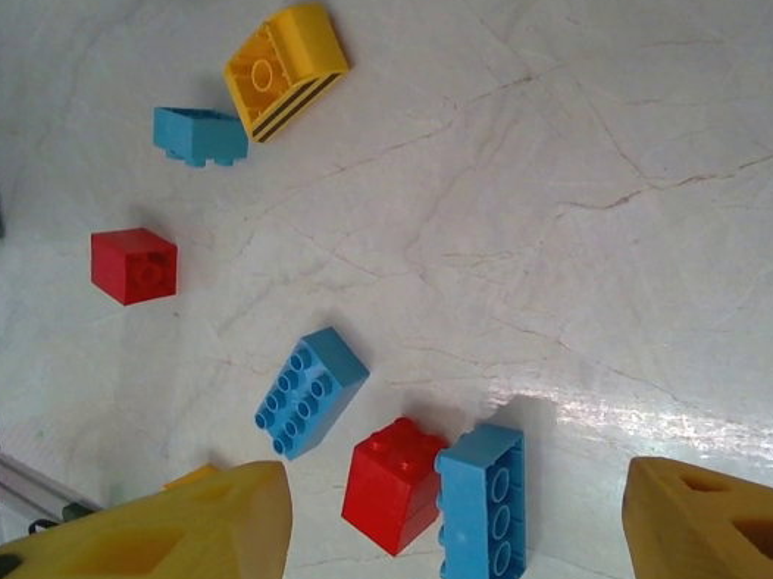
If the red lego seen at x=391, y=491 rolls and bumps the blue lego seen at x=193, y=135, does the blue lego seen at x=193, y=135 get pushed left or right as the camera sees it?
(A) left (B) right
(A) left

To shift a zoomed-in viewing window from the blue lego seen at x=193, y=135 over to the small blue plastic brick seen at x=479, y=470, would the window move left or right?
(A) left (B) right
(B) right

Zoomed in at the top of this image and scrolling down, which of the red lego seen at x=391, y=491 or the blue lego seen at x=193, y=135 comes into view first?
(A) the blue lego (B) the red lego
(A) the blue lego

